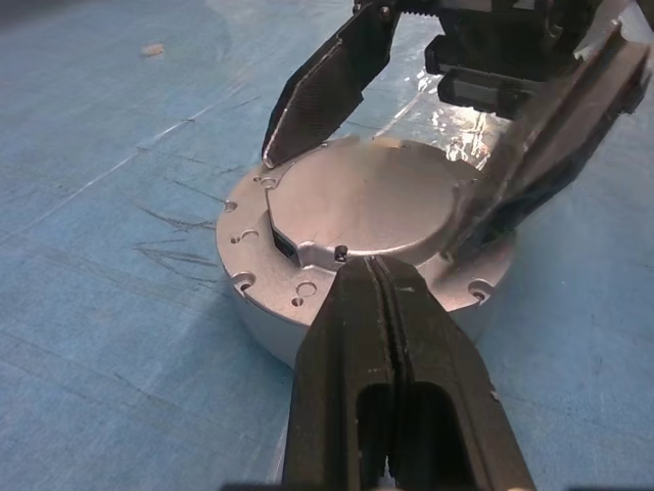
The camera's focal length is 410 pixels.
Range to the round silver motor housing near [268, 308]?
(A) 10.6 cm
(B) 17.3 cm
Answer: (A) 10.6 cm
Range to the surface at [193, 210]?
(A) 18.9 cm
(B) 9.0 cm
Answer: (A) 18.9 cm
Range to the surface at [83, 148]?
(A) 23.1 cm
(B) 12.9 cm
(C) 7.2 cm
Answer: (A) 23.1 cm
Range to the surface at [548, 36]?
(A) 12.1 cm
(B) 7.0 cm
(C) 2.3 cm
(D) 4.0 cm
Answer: (A) 12.1 cm
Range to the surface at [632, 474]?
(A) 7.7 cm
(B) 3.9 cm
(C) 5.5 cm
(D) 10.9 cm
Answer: (D) 10.9 cm
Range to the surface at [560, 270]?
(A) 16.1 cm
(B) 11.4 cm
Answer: (A) 16.1 cm
